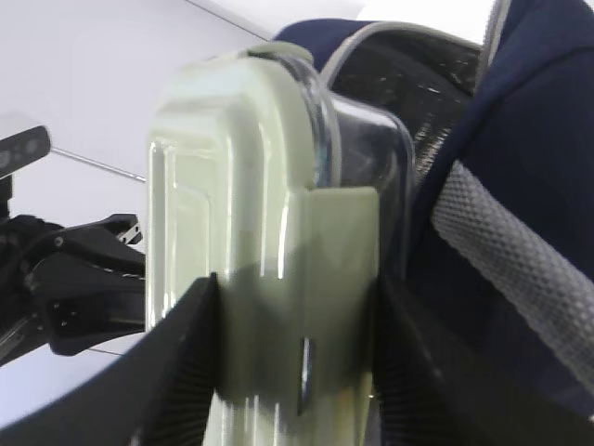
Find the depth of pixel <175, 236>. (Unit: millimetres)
about 132 mm
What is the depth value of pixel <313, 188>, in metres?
about 0.098 m
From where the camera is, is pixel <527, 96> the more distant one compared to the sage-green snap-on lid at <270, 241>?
yes
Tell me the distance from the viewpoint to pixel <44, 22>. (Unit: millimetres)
about 920 mm
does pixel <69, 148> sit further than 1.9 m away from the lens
no
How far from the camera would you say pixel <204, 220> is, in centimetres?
about 11.7 cm
